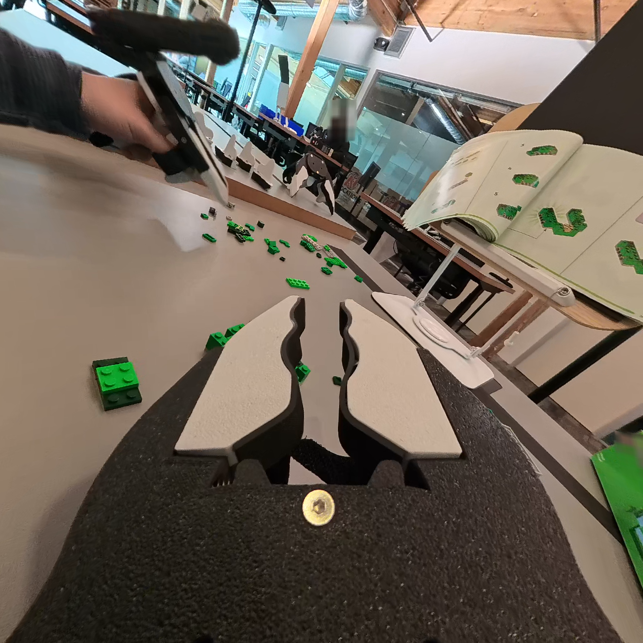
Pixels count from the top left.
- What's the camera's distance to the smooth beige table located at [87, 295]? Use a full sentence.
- The distance from the camera to the smooth beige table located at [87, 295] is 18.5 centimeters.
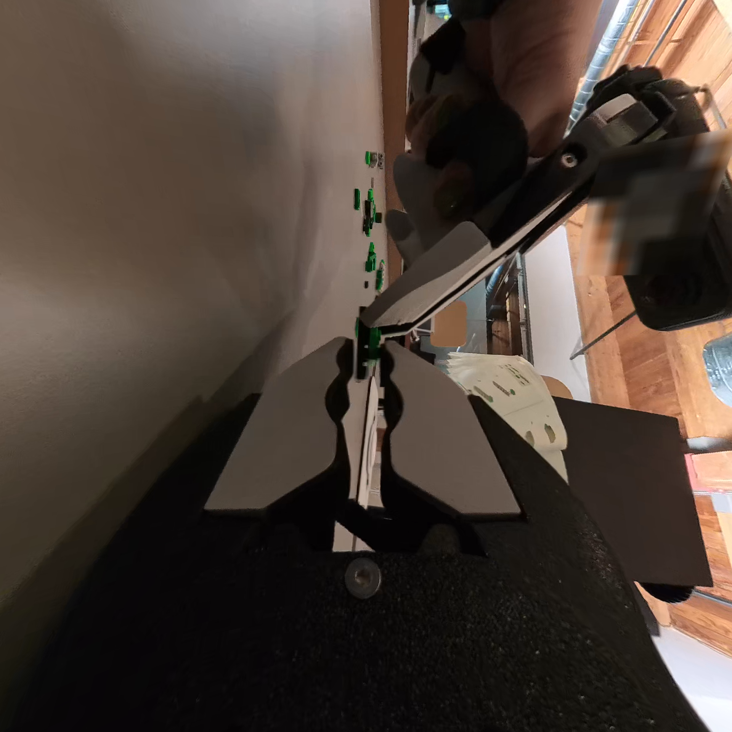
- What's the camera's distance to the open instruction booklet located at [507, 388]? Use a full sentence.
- The distance from the camera to the open instruction booklet located at [507, 388] is 51.0 centimeters.
